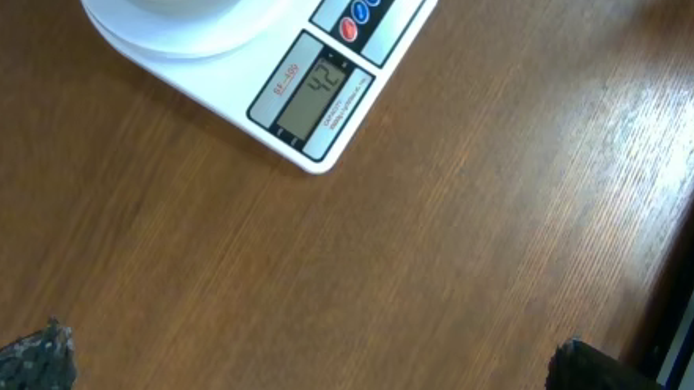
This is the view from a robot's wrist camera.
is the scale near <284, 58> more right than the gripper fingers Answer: no
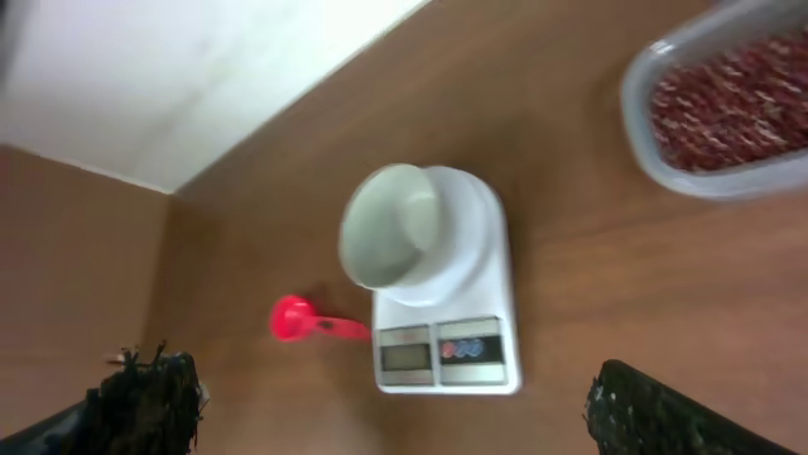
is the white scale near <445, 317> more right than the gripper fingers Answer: yes
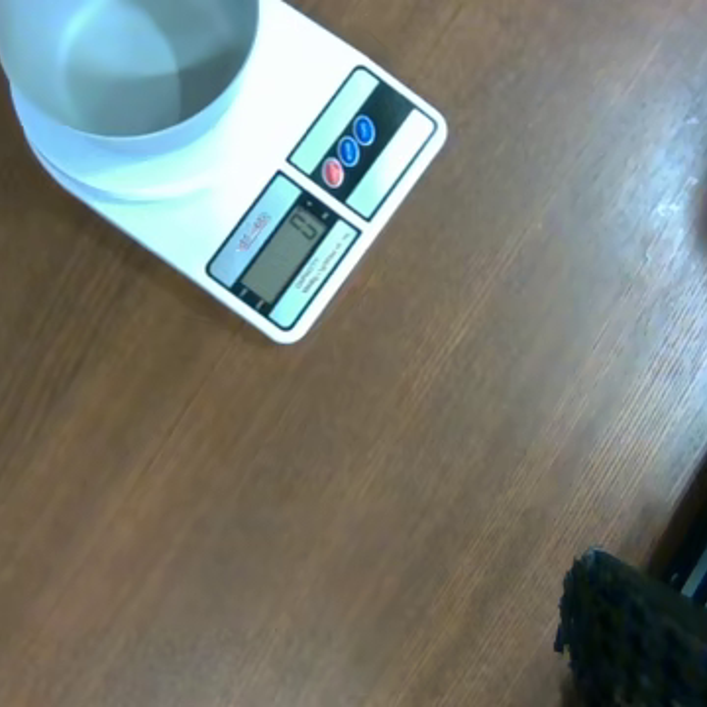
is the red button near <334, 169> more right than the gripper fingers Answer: yes
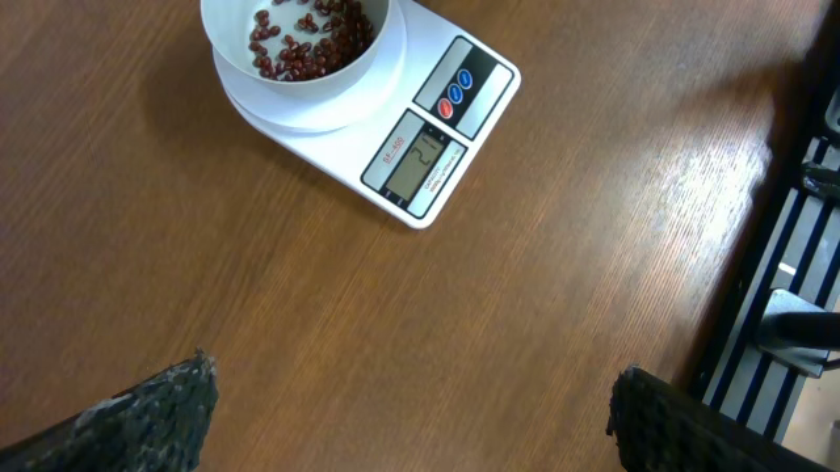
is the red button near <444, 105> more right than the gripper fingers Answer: yes
